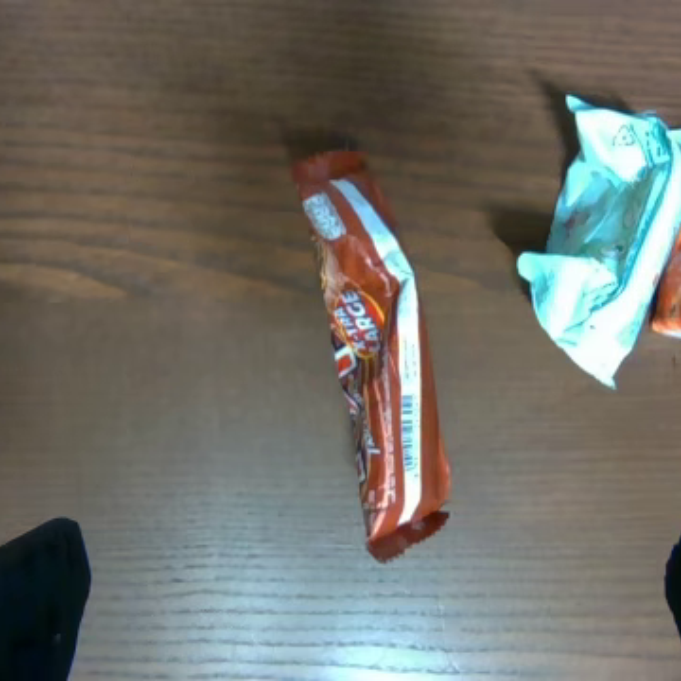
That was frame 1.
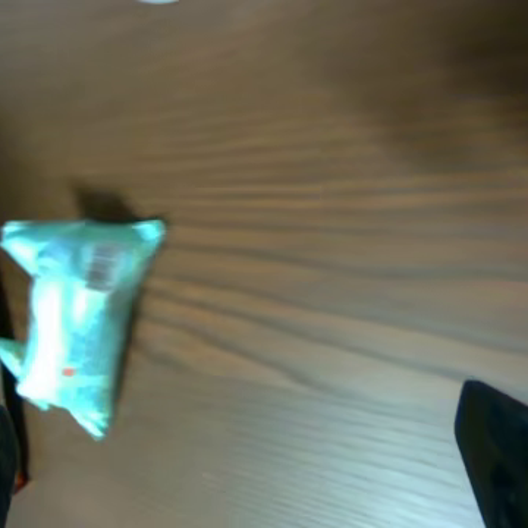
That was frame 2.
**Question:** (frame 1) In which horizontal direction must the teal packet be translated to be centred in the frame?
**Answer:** left

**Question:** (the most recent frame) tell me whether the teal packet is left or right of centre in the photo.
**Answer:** left

